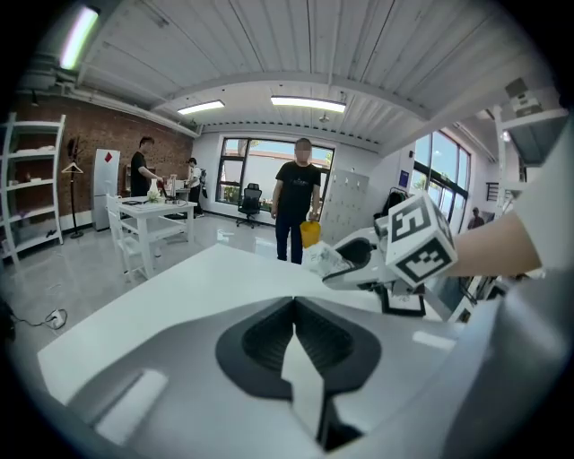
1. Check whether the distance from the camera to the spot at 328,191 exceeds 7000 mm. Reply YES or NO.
NO
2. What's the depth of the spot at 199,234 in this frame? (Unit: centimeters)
Somewhere near 235.9 cm.
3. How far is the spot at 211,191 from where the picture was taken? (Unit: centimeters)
About 391.3 cm.
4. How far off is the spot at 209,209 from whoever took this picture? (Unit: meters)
The camera is 4.022 m from the spot at 209,209.
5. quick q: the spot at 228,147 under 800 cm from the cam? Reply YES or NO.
YES
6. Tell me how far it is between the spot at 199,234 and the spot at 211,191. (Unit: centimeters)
Straight line: 219.5 cm.
